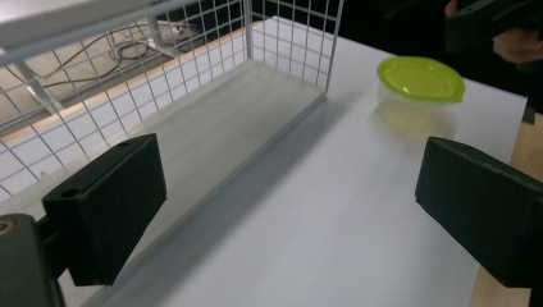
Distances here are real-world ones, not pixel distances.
**Question:** Quick check: how far is the point at (260, 267) from the point at (214, 118)? Tell me briefly.
**Answer:** My estimate is 19.8cm.

**Question:** does the point at (195, 149) sit closer to the lens than the point at (453, 151) does
**Answer:** No

**Question:** what depth is the point at (74, 288) at
Tell me briefly.
**Answer:** It's 21.6cm away.

**Question:** Determine whether the point at (214, 118) is located at a distance greater than 80cm from the camera.
**Answer:** No

**Question:** Give the depth of the point at (260, 267) relative to the camera. Tell me briefly.
**Answer:** Estimated at 24.5cm.

**Question:** What's the spatial distance between the point at (195, 149) and the point at (453, 151)? Tell me briefly.
**Answer:** I'd say 28.7cm.

